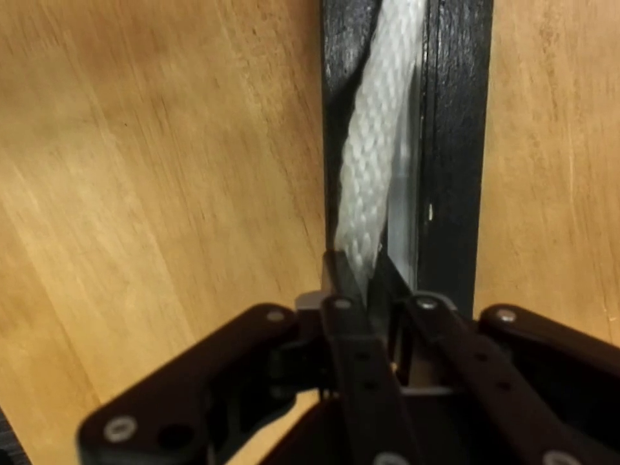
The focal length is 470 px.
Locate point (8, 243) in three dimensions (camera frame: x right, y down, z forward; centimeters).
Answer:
(-18.0, 0.7, 27.0)

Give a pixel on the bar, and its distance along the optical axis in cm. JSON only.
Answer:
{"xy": [452, 162], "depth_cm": 20.9}

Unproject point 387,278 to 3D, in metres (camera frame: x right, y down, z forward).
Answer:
(0.024, 0.014, 0.150)

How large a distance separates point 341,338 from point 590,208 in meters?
0.231

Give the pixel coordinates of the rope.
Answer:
(372,148)

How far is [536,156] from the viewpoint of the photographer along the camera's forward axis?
0.267 metres

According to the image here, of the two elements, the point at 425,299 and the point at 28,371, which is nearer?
the point at 425,299

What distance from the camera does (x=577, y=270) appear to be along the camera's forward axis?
287mm

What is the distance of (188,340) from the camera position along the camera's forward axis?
292 millimetres

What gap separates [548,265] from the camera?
0.286 meters

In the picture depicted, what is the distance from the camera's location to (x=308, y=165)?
26.4cm

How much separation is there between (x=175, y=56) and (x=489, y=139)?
0.173m

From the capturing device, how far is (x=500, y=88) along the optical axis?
0.256 m

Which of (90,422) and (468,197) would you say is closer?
(90,422)

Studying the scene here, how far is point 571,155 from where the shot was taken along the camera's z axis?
0.268 meters

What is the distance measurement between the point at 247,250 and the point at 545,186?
0.557 feet

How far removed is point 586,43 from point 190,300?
0.254 meters

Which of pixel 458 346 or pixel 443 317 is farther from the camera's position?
pixel 443 317

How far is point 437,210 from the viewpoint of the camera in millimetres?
214
